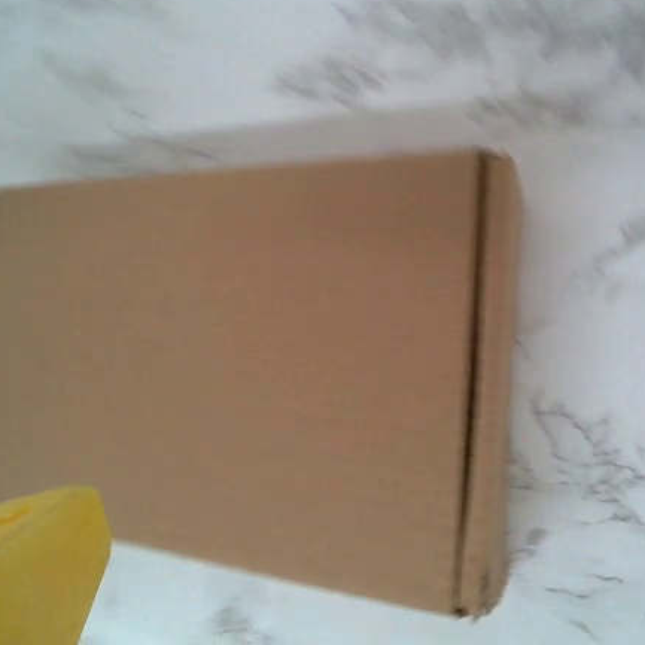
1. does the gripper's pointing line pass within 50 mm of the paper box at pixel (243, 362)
nope
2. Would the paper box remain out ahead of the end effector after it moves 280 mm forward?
nope
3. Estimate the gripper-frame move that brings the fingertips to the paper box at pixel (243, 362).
61 mm to the left, then 52 mm down, then 132 mm forward
